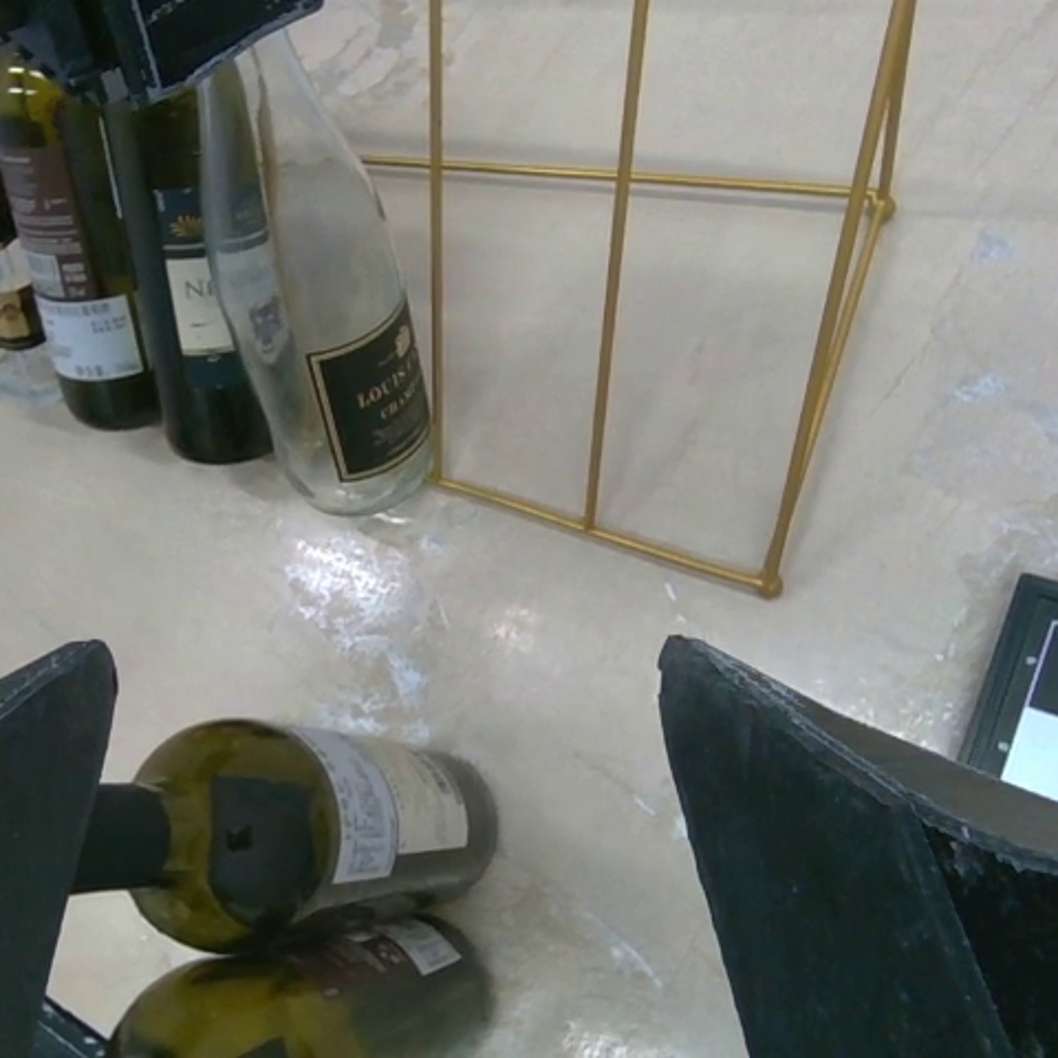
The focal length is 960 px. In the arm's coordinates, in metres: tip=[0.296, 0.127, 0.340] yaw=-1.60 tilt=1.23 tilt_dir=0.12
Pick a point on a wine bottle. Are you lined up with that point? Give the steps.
Wine bottle: at (283, 832)
Spot straight below the gripper: (671, 849)
Offset right in the image ~ -0.087 m
Offset up in the image ~ -0.005 m
Image right, in the arm's axes = (cos(yaw), sin(yaw)) = (cos(-1.60), sin(-1.60)) = (-0.029, -1.000)
Image up, in the arm's axes = (-sin(yaw), cos(yaw)) = (1.000, -0.029)
Move = offset right * image right + offset up * image up = -0.087 * (-0.029, -1.000) + (-0.005) * (1.000, -0.029) = (-0.002, 0.087) m
Target = tip + move = (0.296, 0.127) + (-0.002, 0.087) = (0.294, 0.214) m
Distance to move = sqrt((-0.002)**2 + 0.087**2) = 0.087 m
Lined up (within 0.02 m)? 0.087 >= 0.02, so no
